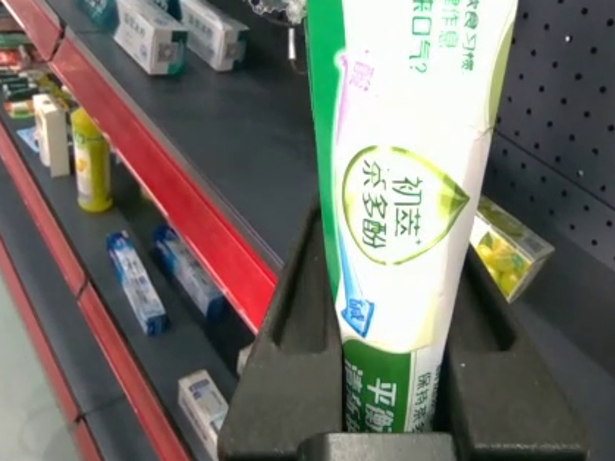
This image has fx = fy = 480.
real distance point column 492, row 229 to point column 232, row 141 ... 0.252 meters
depth reading for point column 492, row 229 ... 0.369 meters
farther from camera (point column 267, row 169 vs point column 234, row 28) ... point column 234, row 28
point column 571, row 60-to-point column 140, row 80 depth gap ... 0.103 meters
estimated 3D distance, point column 571, row 60 to point column 267, row 169 ... 0.289 meters
point column 257, row 260 z distance from camera ... 0.347 meters
point column 232, row 141 z distance from camera ... 0.463 meters
